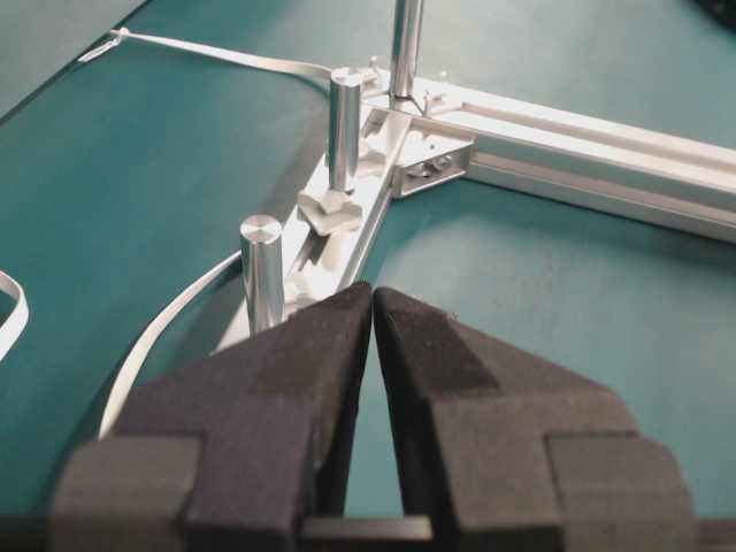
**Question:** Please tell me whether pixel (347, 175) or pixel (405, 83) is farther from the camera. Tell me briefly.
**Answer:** Probably pixel (405, 83).

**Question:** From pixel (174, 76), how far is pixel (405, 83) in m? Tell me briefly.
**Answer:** 0.134 metres

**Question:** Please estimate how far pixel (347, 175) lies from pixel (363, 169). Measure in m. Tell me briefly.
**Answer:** Roughly 0.017 metres in a straight line.

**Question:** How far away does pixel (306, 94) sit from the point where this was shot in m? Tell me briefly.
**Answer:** Around 0.391 metres.

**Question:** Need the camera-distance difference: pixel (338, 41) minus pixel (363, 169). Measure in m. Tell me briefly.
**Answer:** Around 0.125 metres deeper.

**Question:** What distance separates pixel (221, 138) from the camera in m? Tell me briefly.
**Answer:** Looks like 0.362 metres.

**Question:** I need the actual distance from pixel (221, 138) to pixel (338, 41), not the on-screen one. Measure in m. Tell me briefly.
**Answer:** Best guess: 0.111 metres.

